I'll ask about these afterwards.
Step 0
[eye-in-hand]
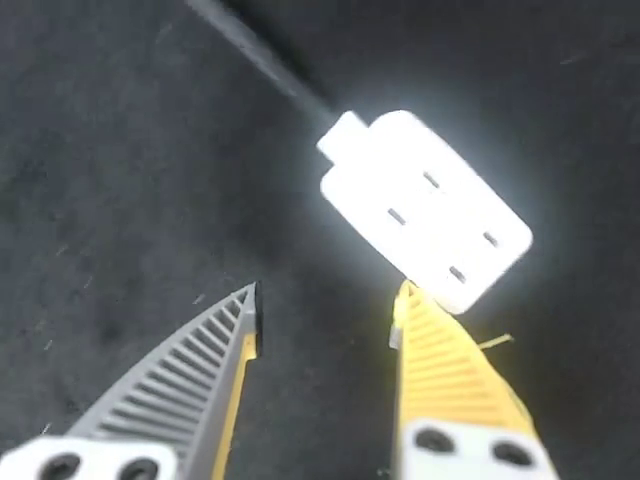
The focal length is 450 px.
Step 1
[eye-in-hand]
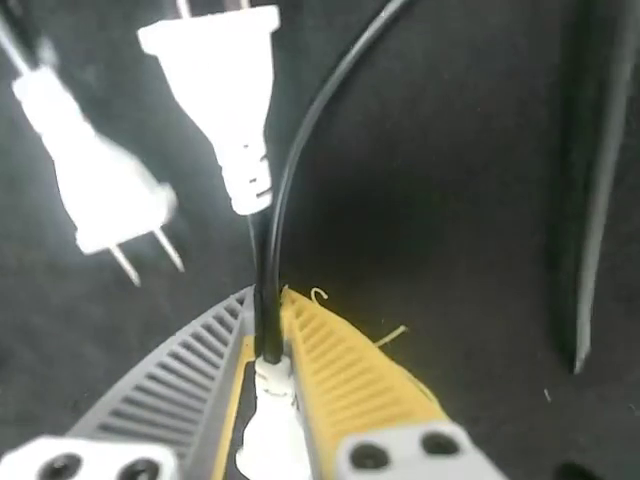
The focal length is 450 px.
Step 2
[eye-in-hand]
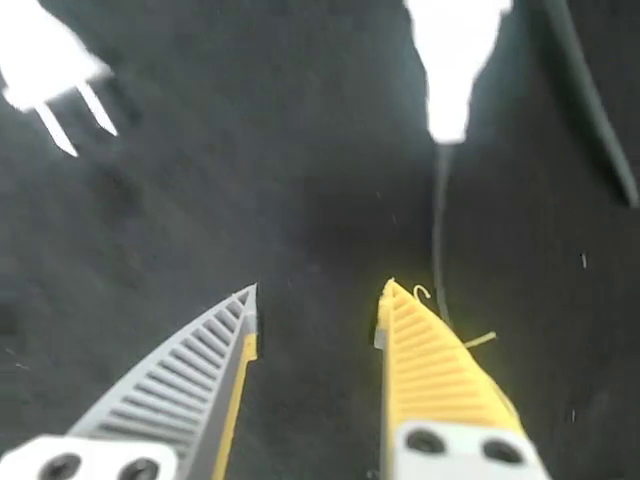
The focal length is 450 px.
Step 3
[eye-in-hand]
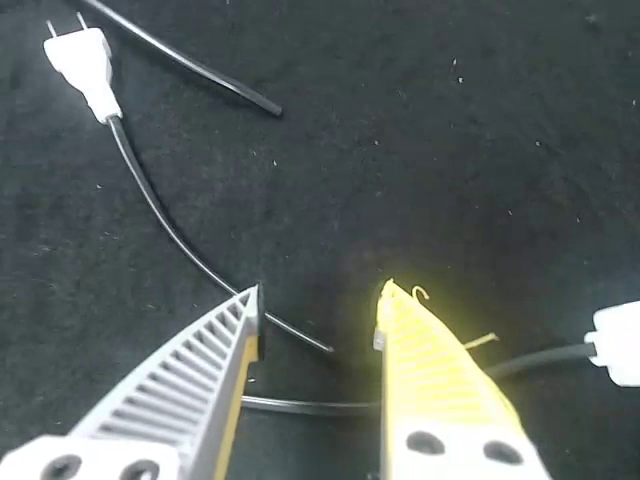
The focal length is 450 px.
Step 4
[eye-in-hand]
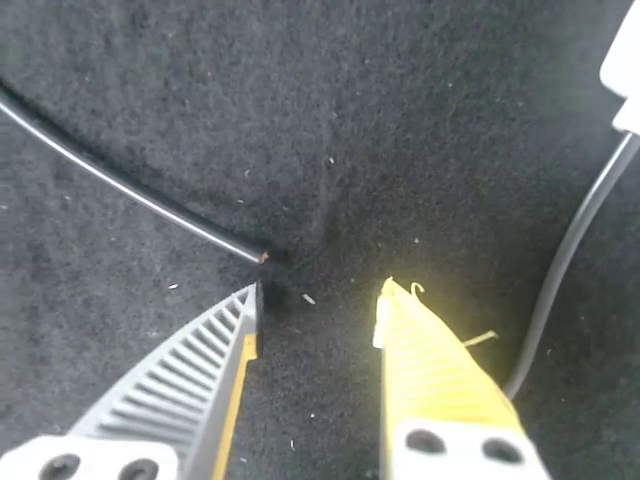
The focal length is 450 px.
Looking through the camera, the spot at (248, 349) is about 105 mm away.
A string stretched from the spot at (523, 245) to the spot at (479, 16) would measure 59 mm.
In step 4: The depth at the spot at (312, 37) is 108 mm.
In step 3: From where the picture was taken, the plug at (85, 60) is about 184 mm away.
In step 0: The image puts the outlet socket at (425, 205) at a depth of 134 mm.
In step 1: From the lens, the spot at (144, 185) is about 111 mm away.
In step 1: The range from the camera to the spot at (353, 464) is 73 mm.
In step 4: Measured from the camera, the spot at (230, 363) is 94 mm away.
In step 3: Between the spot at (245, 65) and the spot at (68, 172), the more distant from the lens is the spot at (245, 65).
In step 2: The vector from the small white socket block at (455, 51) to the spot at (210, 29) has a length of 60 mm.
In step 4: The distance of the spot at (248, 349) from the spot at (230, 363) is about 11 mm.
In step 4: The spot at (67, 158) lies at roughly 110 mm from the camera.
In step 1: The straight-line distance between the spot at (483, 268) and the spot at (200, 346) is 79 mm.
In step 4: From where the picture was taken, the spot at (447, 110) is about 114 mm away.
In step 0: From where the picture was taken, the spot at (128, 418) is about 82 mm away.
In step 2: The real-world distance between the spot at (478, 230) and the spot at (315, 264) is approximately 49 mm.
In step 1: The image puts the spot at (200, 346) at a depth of 101 mm.
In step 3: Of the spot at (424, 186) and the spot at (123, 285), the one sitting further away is the spot at (424, 186).
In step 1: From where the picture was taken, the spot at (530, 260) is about 125 mm away.
